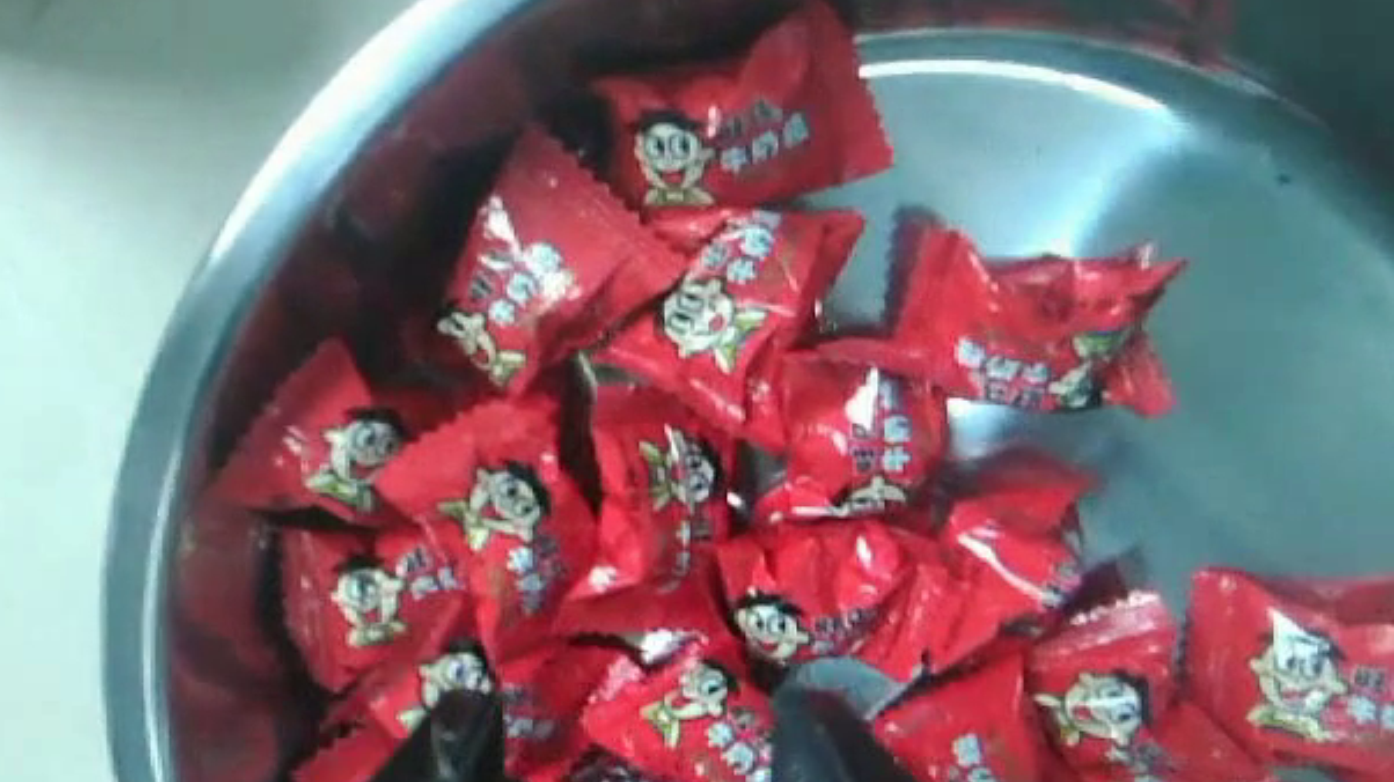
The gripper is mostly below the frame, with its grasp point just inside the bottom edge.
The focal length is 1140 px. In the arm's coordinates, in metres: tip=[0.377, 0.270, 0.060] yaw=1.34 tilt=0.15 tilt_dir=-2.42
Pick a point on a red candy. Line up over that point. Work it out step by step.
Red candy: pixel (774, 123)
Where the gripper would land: (685, 589)
Error right in the image ≈ 0.010 m
Error up in the image ≈ 0.067 m
Image right, in the arm's axes = (cos(yaw), sin(yaw)) = (cos(1.34), sin(1.34)) = (0.229, 0.973)
Image up, in the arm's axes = (-sin(yaw), cos(yaw)) = (-0.973, 0.229)
Move = error right · image right + error up · image up = 0.010 · (0.229, 0.973) + 0.067 · (-0.973, 0.229) = (-0.063, 0.025) m
Goal = tip + move = (0.377, 0.270) + (-0.063, 0.025) = (0.314, 0.295) m
Length of the move = √((-0.063)² + 0.025²) = 0.068 m
Already lined up (within 0.02 m)? 0.068 ≥ 0.02, so no
